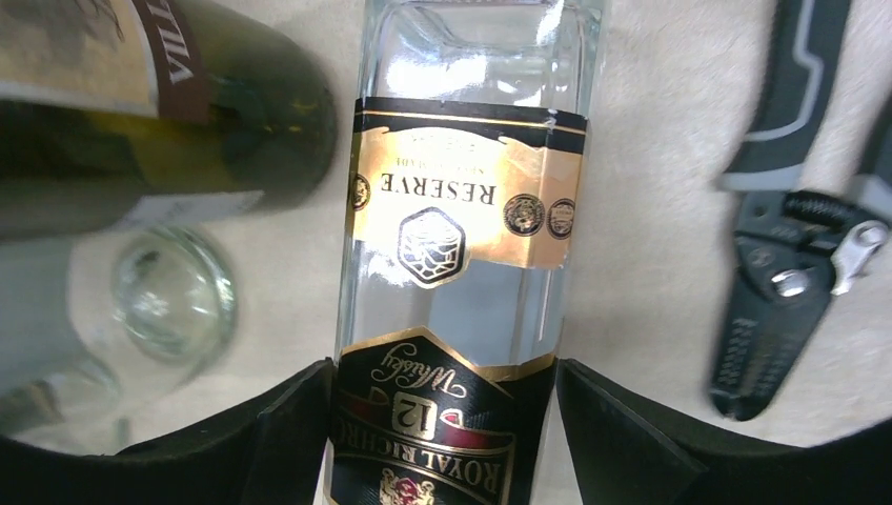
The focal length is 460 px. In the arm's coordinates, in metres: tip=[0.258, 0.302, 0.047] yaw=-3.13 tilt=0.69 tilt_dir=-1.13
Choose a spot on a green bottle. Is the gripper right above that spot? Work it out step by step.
Green bottle: pixel (157, 117)
Spot straight below the gripper: (446, 370)
Error right in the picture ≈ -0.055 m
Error up in the picture ≈ 0.074 m
Picture right, in the arm's axes = (cos(yaw), sin(yaw)) = (cos(-3.13), sin(-3.13)) = (-1.000, -0.012)
Picture up, in the arm's axes = (-sin(yaw), cos(yaw)) = (0.012, -1.000)
Move = error right · picture right + error up · picture up = -0.055 · (-1.000, -0.012) + 0.074 · (0.012, -1.000) = (0.056, -0.073) m
Goal = tip + move = (0.258, 0.302) + (0.056, -0.073) = (0.314, 0.229) m
Distance to move = √(0.056² + (-0.073)²) = 0.092 m
Lined up (within 0.02 m)? 0.092 ≥ 0.02, so no
